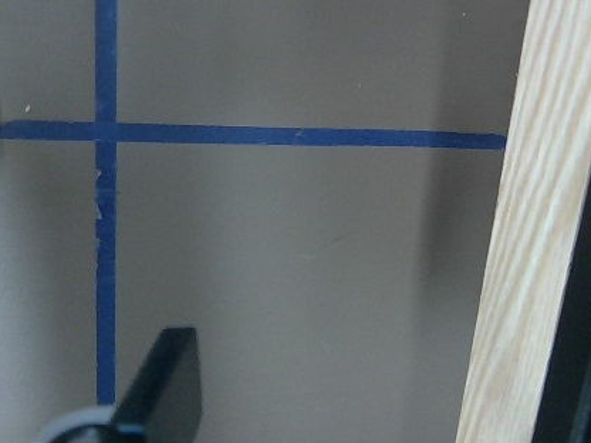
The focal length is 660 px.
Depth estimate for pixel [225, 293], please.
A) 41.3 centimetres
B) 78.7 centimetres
A)

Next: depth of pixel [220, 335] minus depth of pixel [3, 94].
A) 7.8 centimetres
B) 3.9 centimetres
A)

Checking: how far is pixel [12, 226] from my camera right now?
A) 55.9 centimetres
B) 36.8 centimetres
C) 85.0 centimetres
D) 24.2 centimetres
B)

